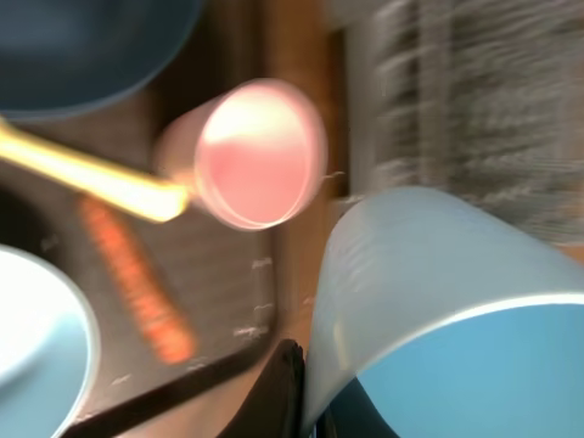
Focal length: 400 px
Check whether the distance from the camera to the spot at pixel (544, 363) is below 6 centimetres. no
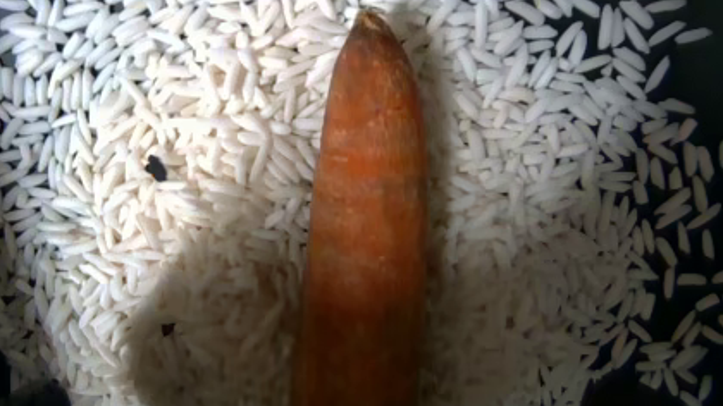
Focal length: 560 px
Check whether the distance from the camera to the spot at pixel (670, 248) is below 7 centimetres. no
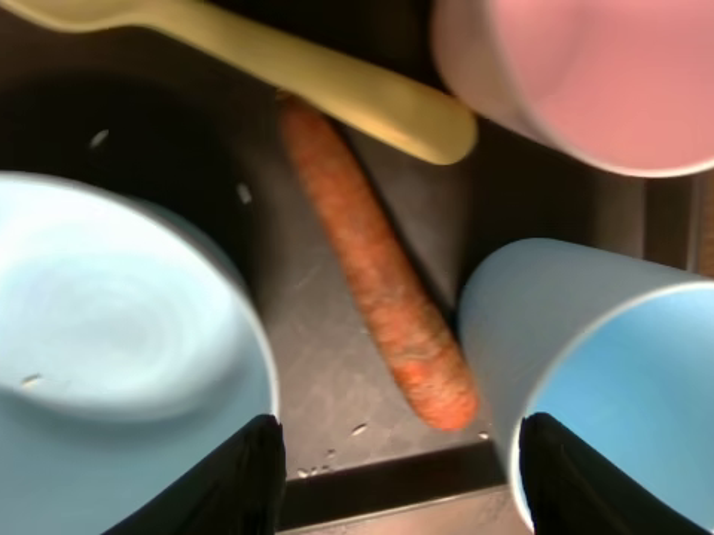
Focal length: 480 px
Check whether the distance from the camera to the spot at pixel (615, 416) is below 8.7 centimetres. no
